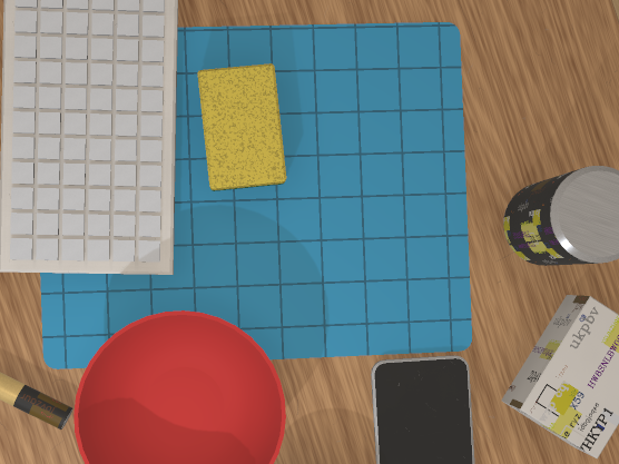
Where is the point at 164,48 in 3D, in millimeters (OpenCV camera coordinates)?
(-111, -140, 737)

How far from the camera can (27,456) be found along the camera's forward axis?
72.8 centimetres

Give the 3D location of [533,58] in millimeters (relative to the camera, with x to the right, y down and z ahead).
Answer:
(179, -138, 774)

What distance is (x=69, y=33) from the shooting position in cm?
73.1

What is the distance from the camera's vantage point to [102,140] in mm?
727

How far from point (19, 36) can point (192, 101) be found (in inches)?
5.38

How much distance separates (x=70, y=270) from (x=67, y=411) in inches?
4.15

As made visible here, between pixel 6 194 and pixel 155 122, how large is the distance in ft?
0.406

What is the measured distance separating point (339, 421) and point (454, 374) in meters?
0.098

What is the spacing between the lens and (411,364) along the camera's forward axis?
0.746 metres

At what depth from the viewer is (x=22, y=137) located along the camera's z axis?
2.371 ft

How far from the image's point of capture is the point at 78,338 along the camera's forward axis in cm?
73.5

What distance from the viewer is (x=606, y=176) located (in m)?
0.648

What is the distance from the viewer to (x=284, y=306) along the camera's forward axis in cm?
74.8
